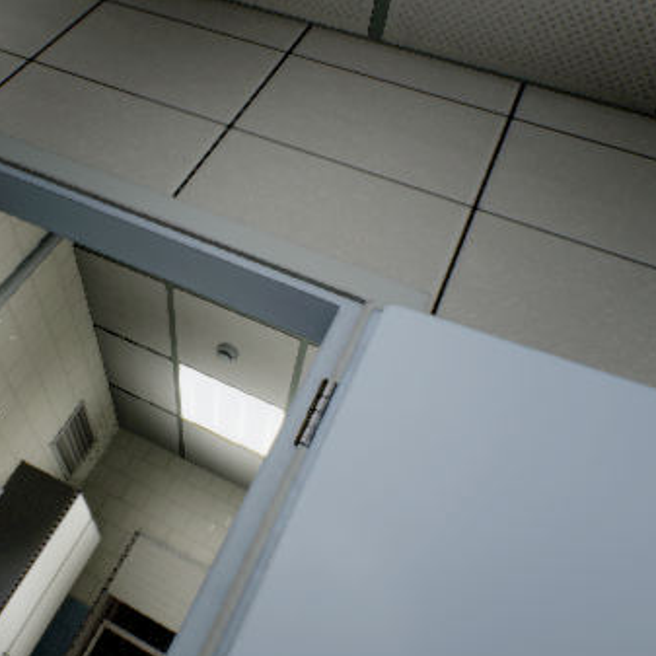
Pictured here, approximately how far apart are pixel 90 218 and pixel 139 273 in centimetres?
246

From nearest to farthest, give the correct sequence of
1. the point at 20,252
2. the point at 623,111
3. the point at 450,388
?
the point at 450,388, the point at 623,111, the point at 20,252

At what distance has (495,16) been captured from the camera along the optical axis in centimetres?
223

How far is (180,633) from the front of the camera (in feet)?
3.79

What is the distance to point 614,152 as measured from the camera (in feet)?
7.26

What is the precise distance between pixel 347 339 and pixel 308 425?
0.29 m

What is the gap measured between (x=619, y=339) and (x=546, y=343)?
0.19m

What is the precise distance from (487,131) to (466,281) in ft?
2.22

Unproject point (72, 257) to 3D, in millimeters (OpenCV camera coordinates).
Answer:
(-1874, -514, 4281)

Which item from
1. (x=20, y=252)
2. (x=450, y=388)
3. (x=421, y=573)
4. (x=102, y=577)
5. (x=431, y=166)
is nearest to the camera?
(x=421, y=573)

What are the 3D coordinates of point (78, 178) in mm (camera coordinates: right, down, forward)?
(-755, -453, 1767)

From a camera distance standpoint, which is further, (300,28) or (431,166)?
(300,28)

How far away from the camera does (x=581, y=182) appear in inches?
82.9

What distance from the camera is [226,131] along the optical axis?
2.02 m

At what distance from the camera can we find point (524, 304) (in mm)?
1776

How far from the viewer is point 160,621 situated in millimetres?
5532

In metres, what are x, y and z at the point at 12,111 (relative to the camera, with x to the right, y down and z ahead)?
(-1.06, -0.73, 1.93)

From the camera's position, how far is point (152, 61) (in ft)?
7.19

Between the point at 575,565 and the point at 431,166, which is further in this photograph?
the point at 431,166

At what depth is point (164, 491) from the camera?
20.6 ft

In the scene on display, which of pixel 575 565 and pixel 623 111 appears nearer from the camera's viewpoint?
pixel 575 565

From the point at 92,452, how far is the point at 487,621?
569 centimetres

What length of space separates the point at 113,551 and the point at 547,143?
5.40 meters
